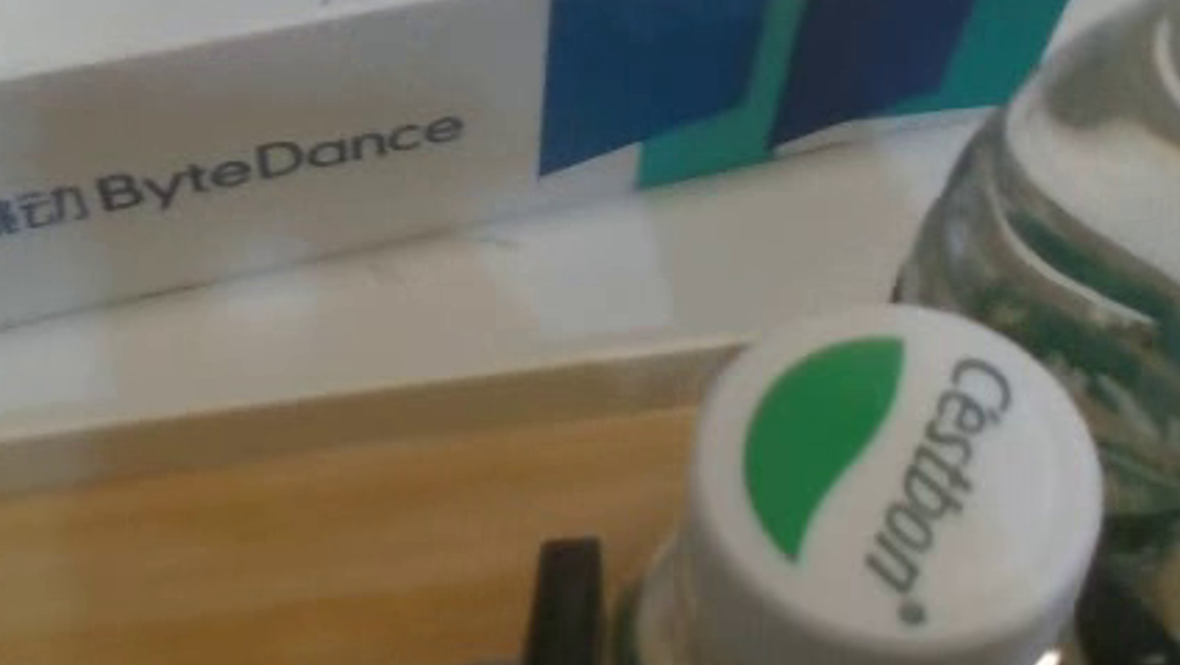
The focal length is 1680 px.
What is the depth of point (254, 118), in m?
0.329
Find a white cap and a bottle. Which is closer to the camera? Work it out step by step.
White cap: pixel (894, 510), depth ≈ 14.1 cm
Bottle: pixel (1167, 218), depth ≈ 20.0 cm
Depths: 14.1 < 20.0
Answer: white cap
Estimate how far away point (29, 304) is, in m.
0.363
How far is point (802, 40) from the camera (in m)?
0.354
